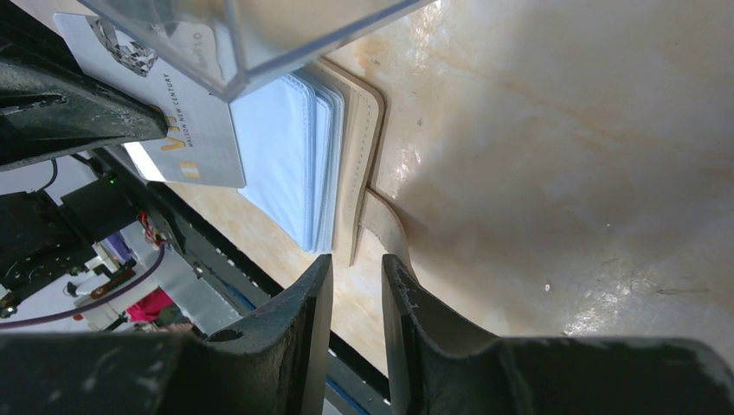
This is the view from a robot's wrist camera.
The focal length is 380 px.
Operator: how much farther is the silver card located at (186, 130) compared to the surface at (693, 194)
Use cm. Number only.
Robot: 9.5
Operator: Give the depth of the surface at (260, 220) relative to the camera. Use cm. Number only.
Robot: 24.2
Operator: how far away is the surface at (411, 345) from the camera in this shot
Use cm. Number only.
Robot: 7.4
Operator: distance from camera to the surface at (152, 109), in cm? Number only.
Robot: 15.9
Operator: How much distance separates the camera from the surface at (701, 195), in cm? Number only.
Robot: 7.4
